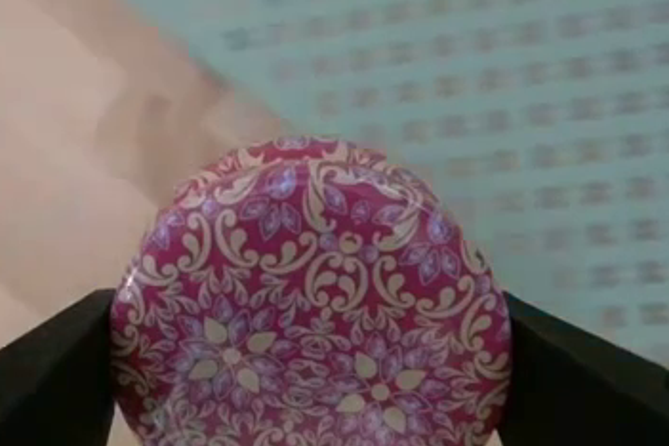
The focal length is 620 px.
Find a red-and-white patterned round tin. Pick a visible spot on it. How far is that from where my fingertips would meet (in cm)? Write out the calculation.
Where the fingertips would meet: pixel (306, 319), depth ≈ 10.9 cm
Red-and-white patterned round tin: pixel (311, 330), depth ≈ 8.9 cm
Forward = object depth - fingertip depth = 8.9 - 10.9 = -2.0 cm
Right of the fingertips ≈ -0.1 cm
Down from the fingertips ≈ -0.2 cm
Distance = √(forward² + right² + down²) = √((-2.0)² + (-0.1)² + (-0.2)²) = 2.0 cm
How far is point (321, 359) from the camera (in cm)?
9.0
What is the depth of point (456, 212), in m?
0.17
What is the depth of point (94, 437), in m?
0.09
